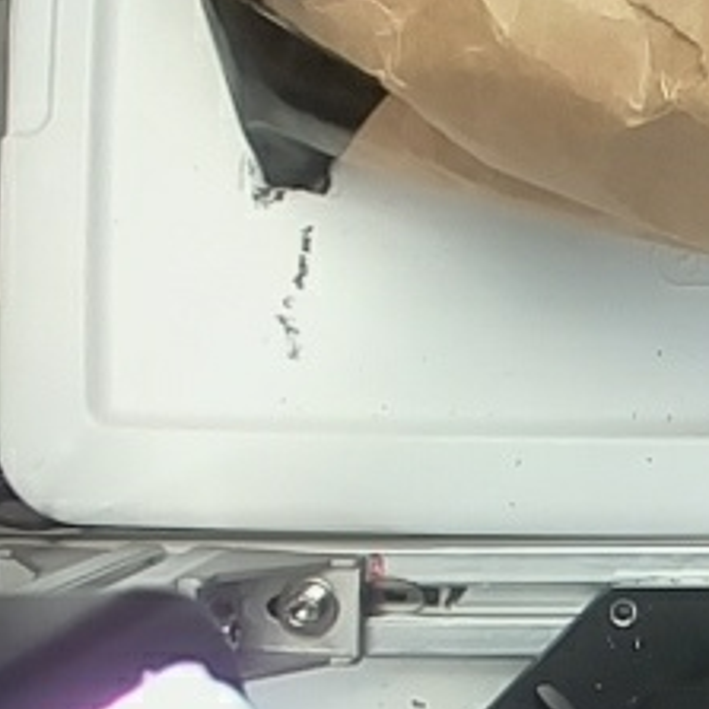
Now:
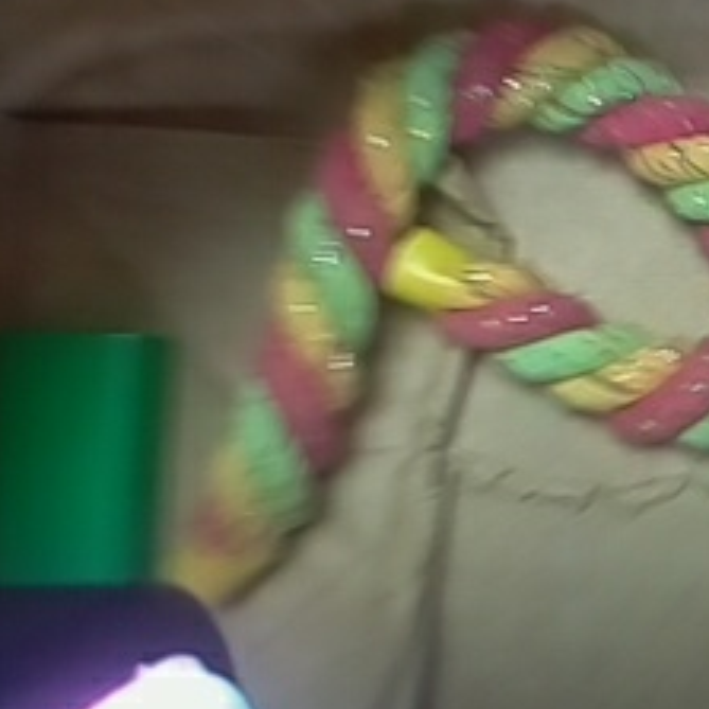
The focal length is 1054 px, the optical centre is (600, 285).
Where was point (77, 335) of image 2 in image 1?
out of view
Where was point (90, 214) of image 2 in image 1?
out of view
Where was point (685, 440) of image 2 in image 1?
out of view
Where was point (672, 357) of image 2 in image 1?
out of view
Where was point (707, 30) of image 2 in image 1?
out of view
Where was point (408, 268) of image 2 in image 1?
out of view
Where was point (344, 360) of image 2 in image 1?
out of view
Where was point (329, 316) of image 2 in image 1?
out of view
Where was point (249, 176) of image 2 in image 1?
out of view
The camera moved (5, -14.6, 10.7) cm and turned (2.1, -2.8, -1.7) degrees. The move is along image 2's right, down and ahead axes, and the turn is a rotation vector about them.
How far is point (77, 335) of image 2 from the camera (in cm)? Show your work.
Same point in image 1: out of view, so can't triangulate
Depth ≈ 17.9 cm
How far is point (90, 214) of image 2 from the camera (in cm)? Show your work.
Same point in image 1: out of view, so can't triangulate
Depth ≈ 18.8 cm
